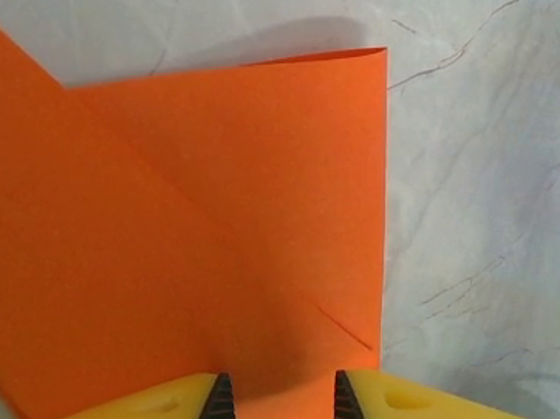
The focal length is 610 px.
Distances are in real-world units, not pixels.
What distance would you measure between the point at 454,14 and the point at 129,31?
6.5cm

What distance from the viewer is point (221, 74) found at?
0.254ft

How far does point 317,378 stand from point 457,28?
2.67 inches

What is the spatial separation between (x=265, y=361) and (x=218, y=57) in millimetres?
47

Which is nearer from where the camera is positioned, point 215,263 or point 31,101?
point 31,101

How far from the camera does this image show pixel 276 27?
84mm

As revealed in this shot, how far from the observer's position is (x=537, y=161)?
5.71 inches

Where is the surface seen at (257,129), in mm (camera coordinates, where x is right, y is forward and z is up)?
(-3, 83, 11)

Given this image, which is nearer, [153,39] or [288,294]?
[153,39]

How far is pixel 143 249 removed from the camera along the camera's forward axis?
0.252ft

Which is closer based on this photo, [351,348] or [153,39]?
[153,39]

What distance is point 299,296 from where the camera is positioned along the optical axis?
98mm

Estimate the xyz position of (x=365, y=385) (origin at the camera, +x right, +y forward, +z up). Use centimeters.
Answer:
(1.1, 8.3, -2.4)

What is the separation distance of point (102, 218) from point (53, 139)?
11mm

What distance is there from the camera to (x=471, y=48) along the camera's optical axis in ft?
0.379

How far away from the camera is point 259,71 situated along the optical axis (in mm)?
81

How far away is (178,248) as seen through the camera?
80mm
